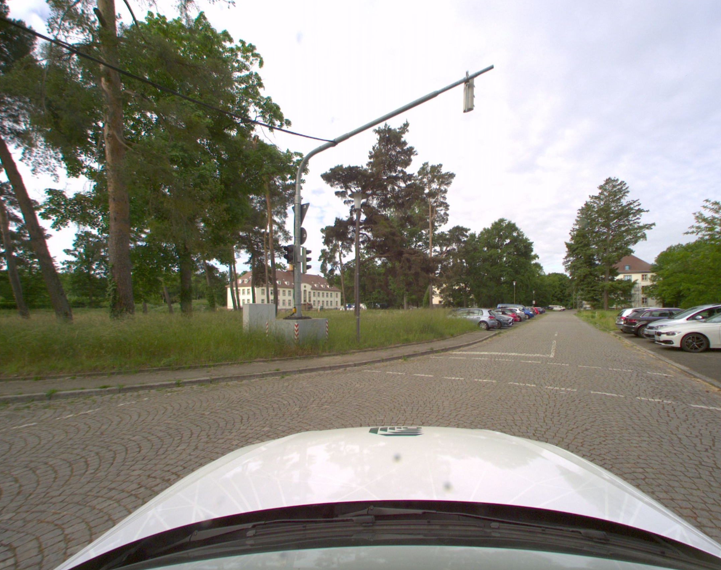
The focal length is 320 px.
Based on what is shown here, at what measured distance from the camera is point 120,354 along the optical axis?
8516mm

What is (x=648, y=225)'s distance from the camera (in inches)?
2446

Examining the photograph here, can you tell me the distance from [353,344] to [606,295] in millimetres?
78634

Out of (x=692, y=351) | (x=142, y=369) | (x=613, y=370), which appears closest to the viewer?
(x=613, y=370)

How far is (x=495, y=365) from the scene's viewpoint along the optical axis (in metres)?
8.08

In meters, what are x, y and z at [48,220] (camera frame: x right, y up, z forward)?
(-15.52, 3.11, 18.04)

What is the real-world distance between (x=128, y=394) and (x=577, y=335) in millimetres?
18306

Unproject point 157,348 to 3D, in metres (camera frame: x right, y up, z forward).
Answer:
(-5.15, -1.63, 8.76)

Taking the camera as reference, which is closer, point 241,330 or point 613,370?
point 613,370

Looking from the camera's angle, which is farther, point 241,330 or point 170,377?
point 241,330

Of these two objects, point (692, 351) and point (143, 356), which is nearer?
point (143, 356)

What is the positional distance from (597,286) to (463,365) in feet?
256

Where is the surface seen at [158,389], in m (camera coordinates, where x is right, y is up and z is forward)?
(-4.03, -2.11, 6.83)

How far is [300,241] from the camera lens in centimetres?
1113

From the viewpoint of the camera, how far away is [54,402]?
6.34 metres

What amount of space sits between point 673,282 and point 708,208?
513cm

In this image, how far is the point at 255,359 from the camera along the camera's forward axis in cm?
906

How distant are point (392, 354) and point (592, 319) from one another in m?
32.4

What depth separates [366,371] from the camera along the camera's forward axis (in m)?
7.90

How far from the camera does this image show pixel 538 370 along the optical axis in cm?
716

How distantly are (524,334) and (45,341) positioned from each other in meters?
18.6

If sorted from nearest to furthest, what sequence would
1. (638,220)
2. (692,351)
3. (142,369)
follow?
(142,369) < (692,351) < (638,220)

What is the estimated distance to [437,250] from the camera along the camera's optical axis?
7446 centimetres
